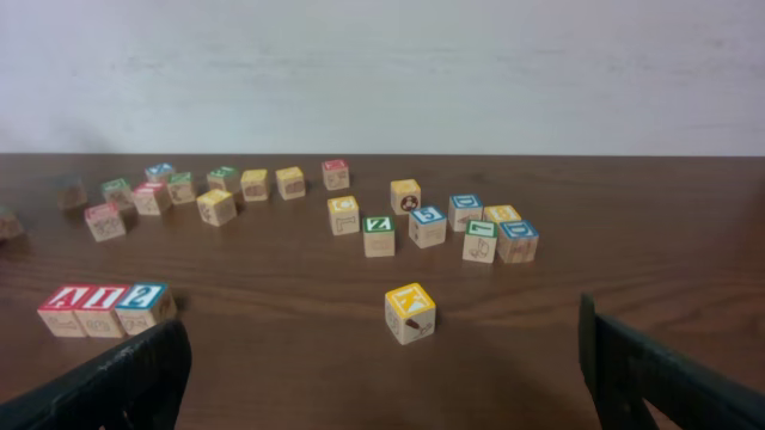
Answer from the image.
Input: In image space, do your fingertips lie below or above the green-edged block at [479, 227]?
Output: below
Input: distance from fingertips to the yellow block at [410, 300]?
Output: roughly 20.9 cm
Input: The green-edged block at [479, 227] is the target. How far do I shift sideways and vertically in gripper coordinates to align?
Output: 9.8 cm right / 10.0 cm down
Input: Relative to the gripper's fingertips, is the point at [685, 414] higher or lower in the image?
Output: lower
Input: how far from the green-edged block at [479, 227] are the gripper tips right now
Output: roughly 30.5 cm
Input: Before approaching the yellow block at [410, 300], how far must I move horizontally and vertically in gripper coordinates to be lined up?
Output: 2.3 cm right / 11.4 cm down
